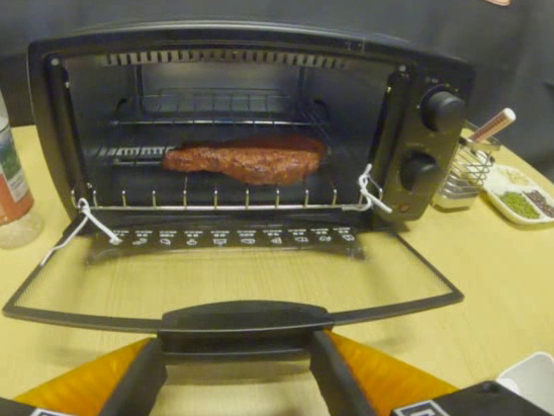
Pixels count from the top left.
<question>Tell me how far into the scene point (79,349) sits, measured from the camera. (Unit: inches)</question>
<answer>6.9in</answer>
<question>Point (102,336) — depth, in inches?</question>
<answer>7.4in</answer>
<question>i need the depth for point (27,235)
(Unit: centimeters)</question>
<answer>25.6cm</answer>
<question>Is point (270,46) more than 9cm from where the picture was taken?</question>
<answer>yes</answer>
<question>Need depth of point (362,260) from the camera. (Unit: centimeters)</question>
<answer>27.6cm</answer>
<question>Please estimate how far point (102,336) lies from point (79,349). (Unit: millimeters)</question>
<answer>22mm</answer>
